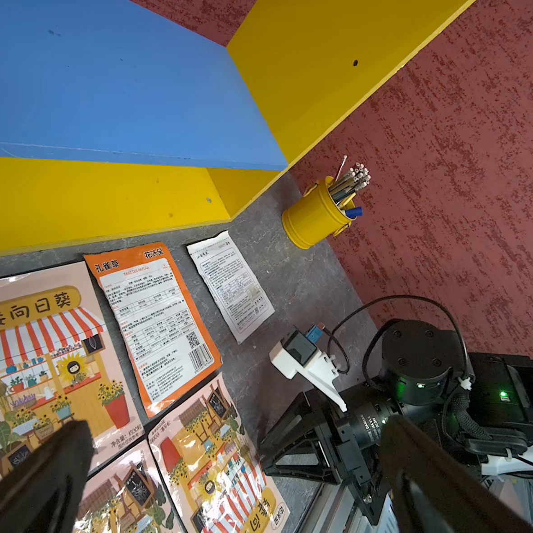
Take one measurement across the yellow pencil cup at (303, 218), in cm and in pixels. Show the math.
Actual span ≈ 11.2 cm
Edge pixels: (284, 228), (335, 204)
Apparent span = sqrt((335 - 284)^2 + (228 - 204)^2) = 56 px
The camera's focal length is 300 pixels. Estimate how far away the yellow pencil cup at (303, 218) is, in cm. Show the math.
Depth = focal length * actual span / apparent span = 300 * 11.2 / 56 = 60.0 cm
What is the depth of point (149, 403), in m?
0.309
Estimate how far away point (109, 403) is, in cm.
28.4
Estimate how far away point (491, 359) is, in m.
0.315
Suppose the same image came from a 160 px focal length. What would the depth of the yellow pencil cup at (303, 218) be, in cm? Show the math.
Depth = focal length * actual span / apparent span = 160 * 11.2 / 56 = 32.0 cm
